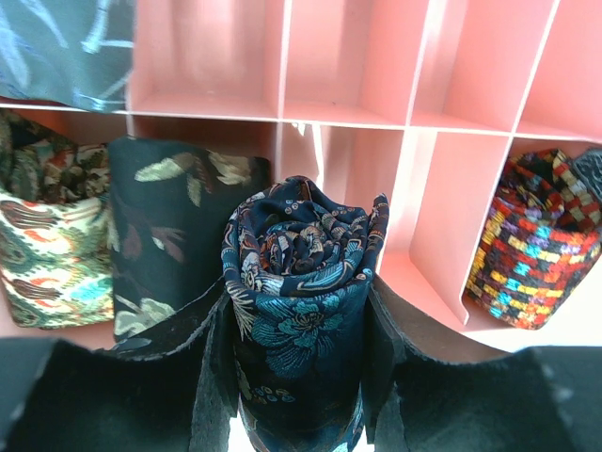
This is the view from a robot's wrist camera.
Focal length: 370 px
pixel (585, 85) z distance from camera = 20 cm.
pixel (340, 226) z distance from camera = 12 cm.
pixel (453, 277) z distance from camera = 22 cm.
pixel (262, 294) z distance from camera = 9 cm.
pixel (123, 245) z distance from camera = 12 cm.
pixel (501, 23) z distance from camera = 18 cm.
